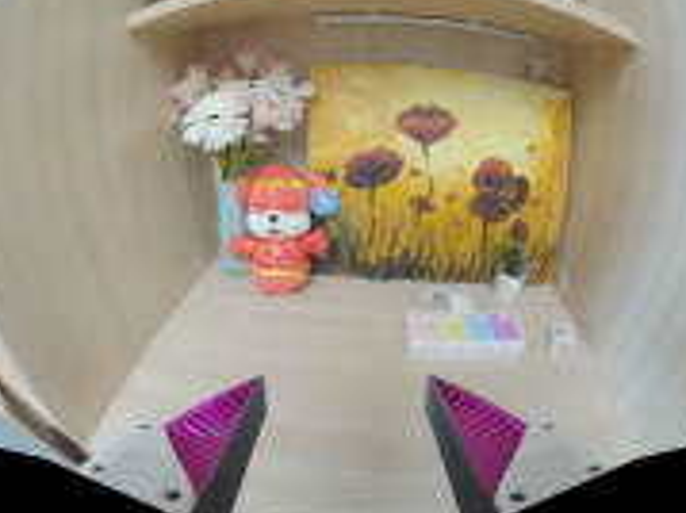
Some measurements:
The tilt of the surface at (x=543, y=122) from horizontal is 80 deg.
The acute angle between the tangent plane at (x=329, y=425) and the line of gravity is 90 deg.
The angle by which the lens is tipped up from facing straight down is 60 deg.
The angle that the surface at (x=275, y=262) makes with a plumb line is 17 deg.
